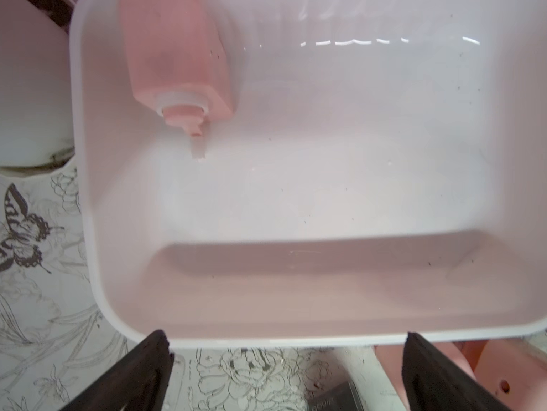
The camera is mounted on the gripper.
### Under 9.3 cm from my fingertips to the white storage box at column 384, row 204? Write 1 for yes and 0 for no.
0

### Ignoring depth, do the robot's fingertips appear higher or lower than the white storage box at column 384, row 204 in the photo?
lower

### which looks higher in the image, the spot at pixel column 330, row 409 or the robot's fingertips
the robot's fingertips

